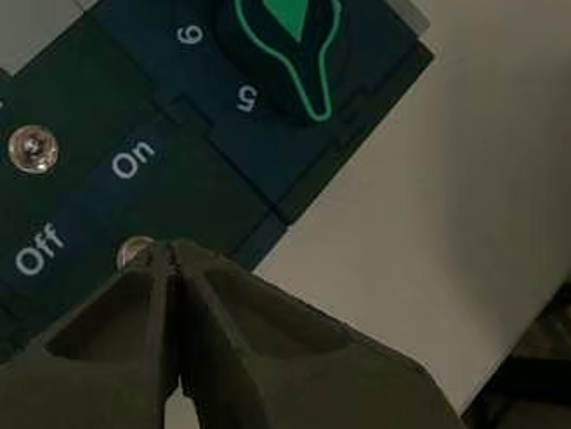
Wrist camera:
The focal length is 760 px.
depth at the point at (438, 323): 417 millimetres.
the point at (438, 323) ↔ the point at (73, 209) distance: 229 millimetres.
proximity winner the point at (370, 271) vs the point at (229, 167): The point at (229, 167).
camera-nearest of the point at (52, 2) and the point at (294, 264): The point at (52, 2).
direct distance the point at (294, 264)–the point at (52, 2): 184 millimetres.
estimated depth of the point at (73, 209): 251 millimetres.
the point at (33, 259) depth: 243 millimetres.
